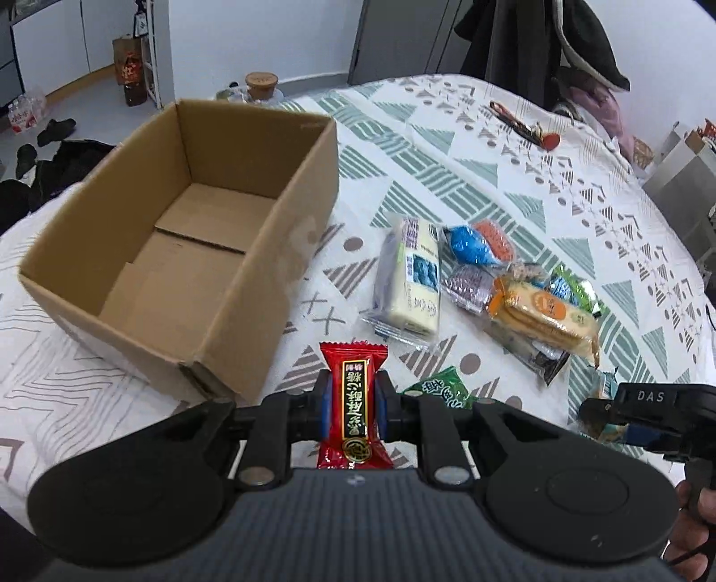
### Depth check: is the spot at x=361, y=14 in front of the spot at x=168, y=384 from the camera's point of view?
No.

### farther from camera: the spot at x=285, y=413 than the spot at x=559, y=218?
No.

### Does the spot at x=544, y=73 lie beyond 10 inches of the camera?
Yes.

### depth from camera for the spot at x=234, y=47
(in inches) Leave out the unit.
39.5

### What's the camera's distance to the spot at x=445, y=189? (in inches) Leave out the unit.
14.5

